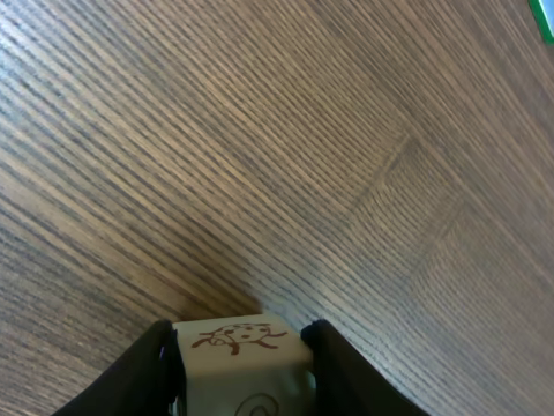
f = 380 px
Compare the depth of the brown drawing at (236, 336) and pixel (360, 95); which is closer to the camera? The brown drawing at (236, 336).
Checking: how far is pixel (354, 155) from my camera right now? Roughly 0.127 m.
What's the range from the camera to pixel (448, 235)? Roughly 0.148 m.
Of pixel (80, 289) and pixel (436, 185), which is a longer way from the camera? Pixel (436, 185).
Depth of pixel (539, 140) from the viewer? Roughly 0.168 m.
How far does pixel (379, 60) lie from the point of view of this shot? Roughly 0.129 m.
